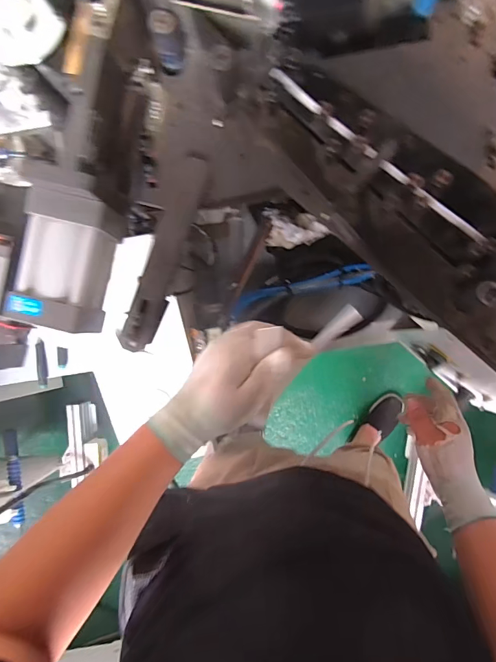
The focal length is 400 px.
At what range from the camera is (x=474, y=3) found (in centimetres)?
44.6

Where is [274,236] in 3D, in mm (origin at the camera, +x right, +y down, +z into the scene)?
(52, -168, 713)

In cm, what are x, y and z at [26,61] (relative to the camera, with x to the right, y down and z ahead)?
(-22.6, -27.7, 43.5)

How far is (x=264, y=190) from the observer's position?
1.534ft

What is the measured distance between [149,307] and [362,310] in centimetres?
43.9

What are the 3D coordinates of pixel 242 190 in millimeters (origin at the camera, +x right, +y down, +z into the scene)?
(-4, -163, 469)

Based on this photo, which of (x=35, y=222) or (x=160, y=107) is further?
(x=160, y=107)

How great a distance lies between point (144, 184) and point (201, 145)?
0.268 feet

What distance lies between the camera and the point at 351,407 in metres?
1.364

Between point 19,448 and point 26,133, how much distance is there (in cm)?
115.9

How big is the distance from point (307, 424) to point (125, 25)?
1.207 metres

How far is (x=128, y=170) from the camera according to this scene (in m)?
0.470

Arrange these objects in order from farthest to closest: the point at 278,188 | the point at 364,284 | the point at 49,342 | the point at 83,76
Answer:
the point at 49,342
the point at 364,284
the point at 278,188
the point at 83,76

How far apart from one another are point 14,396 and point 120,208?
70.9cm

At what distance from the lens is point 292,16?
46.6cm

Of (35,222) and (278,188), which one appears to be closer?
(35,222)

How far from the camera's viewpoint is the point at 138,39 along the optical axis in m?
0.445

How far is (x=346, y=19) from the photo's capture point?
1.638 feet

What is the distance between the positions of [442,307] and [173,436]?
0.320 m

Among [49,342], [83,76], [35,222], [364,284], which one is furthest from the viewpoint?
[49,342]

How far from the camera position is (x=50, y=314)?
16.23 inches

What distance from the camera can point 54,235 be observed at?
422 mm

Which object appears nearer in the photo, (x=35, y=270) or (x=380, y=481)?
(x=35, y=270)
